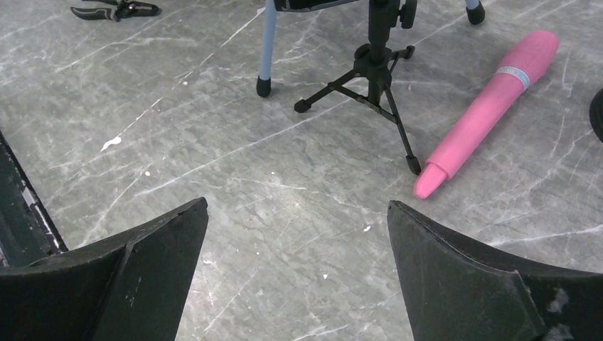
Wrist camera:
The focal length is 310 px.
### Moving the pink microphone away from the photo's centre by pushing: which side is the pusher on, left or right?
left

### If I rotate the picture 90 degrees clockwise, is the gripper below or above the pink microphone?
above

